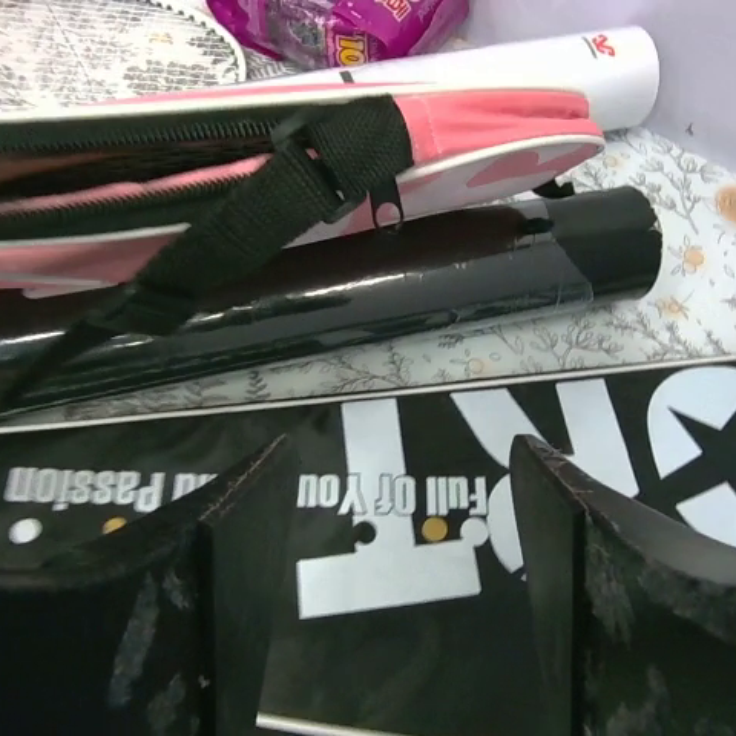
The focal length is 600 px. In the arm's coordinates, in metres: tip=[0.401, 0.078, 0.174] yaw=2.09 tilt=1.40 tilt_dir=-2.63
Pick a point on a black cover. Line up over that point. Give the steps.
Black cover: pixel (416, 537)
Spot straight below the gripper: (377, 578)
Error right in the picture ~ 0.018 m
Error up in the picture ~ 0.019 m
Picture right, in the arm's axes = (cos(yaw), sin(yaw)) = (cos(2.09), sin(2.09)) = (-0.496, 0.868)
Picture up, in the arm's axes = (-sin(yaw), cos(yaw)) = (-0.868, -0.496)
Move = error right * picture right + error up * picture up = 0.018 * (-0.496, 0.868) + 0.019 * (-0.868, -0.496) = (-0.025, 0.006) m
New position = tip + move = (0.401, 0.078) + (-0.025, 0.006) = (0.376, 0.084) m
Distance to move = sqrt((-0.025)**2 + 0.006**2) = 0.026 m
Lined up before moving (within 0.02 m)? 0.026 >= 0.02, so no
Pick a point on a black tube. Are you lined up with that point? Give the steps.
Black tube: pixel (371, 299)
Spot straight below the gripper: (377, 578)
Error right in the picture ~ -0.007 m
Error up in the picture ~ 0.124 m
Picture right, in the arm's axes = (cos(yaw), sin(yaw)) = (cos(2.09), sin(2.09)) = (-0.496, 0.868)
Picture up, in the arm's axes = (-sin(yaw), cos(yaw)) = (-0.868, -0.496)
Move = error right * picture right + error up * picture up = -0.007 * (-0.496, 0.868) + 0.124 * (-0.868, -0.496) = (-0.104, -0.068) m
New position = tip + move = (0.401, 0.078) + (-0.104, -0.068) = (0.297, 0.010) m
Distance to move = sqrt((-0.104)**2 + (-0.068)**2) = 0.124 m
Lined up (within 0.02 m)? 0.124 >= 0.02, so no
